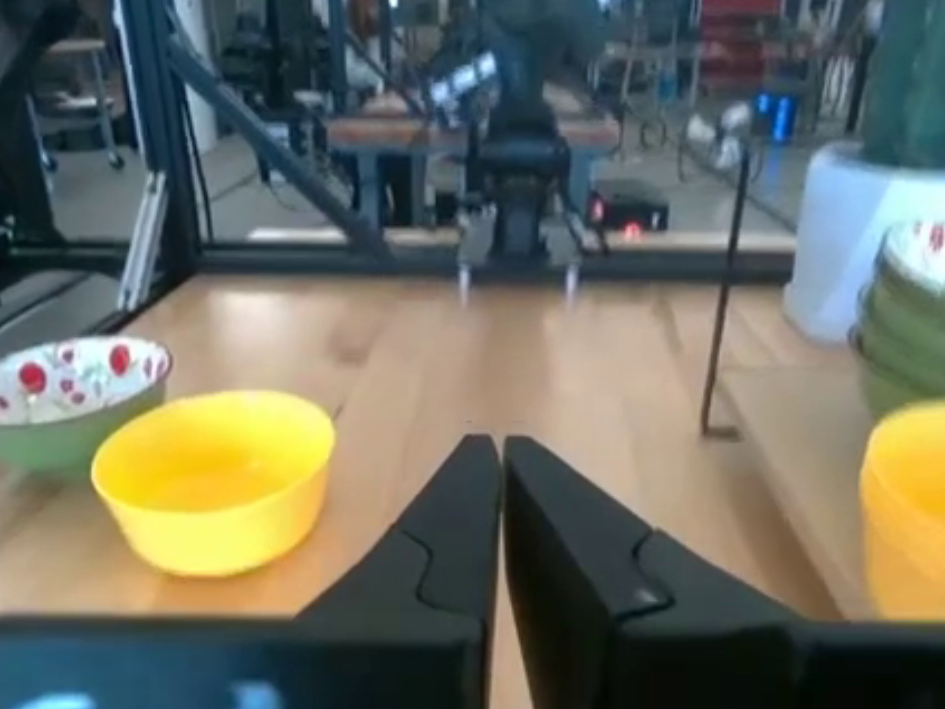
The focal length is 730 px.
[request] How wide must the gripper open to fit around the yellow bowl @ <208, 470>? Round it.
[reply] roughly 0.11 metres
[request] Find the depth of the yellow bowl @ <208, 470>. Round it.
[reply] It's roughly 0.41 metres from the lens.
